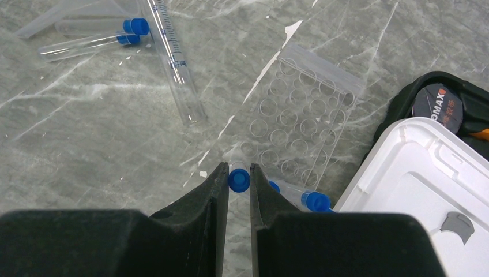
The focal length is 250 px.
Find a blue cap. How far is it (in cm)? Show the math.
Location: (238, 179)
Opposite edges: (238, 168), (238, 192)
Size in pixels = 192 - 168 = 24 px
Actual size ≈ 1.3 cm
Distance = focal length × actual size / size in pixels = 250 × 1.3 / 24 = 13.5 cm
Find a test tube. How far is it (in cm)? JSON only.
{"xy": [70, 27], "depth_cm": 21.7}
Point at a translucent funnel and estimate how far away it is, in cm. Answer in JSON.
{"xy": [126, 11], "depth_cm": 22.4}
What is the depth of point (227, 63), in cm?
23.6
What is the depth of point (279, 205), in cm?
8.3
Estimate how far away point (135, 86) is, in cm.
22.7
